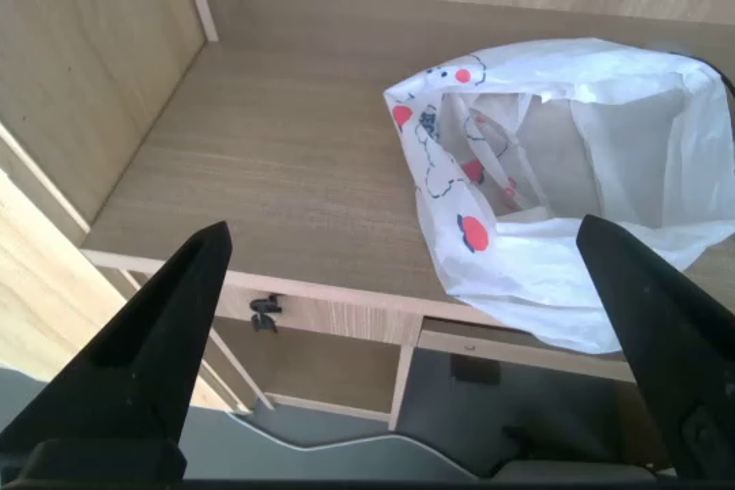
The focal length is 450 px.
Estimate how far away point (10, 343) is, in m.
0.749
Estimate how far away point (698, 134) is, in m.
0.392
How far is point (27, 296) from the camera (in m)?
0.548
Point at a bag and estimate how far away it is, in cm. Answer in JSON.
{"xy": [565, 177], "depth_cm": 45.0}
